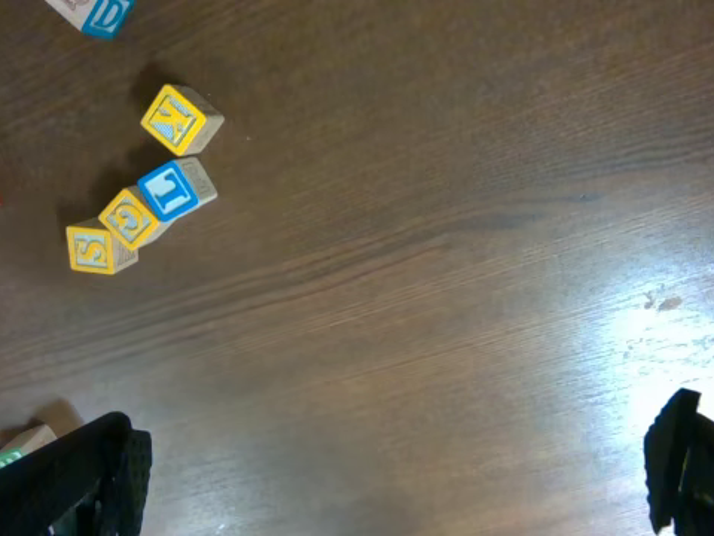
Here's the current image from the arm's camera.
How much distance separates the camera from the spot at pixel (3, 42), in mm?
around 321mm

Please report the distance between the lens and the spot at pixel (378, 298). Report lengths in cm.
around 34.3cm

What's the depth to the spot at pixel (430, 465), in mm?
around 381mm

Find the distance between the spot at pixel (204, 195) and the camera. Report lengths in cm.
around 31.5cm

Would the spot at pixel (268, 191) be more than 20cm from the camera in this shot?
yep

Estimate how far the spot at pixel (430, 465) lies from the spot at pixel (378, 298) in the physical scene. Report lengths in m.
around 0.147m

